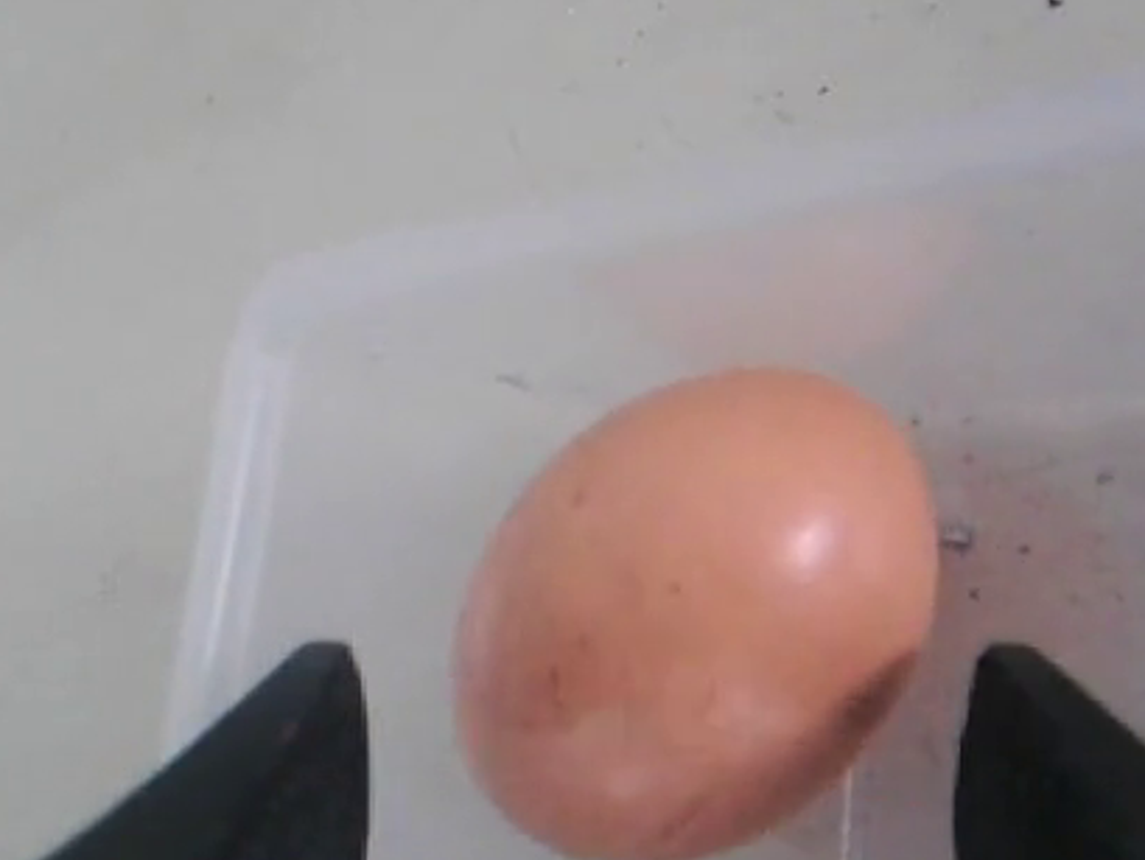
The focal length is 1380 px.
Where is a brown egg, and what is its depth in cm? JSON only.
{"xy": [701, 598], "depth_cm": 12.1}
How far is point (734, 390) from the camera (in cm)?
13.2
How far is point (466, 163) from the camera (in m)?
0.230
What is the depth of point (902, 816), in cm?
15.3
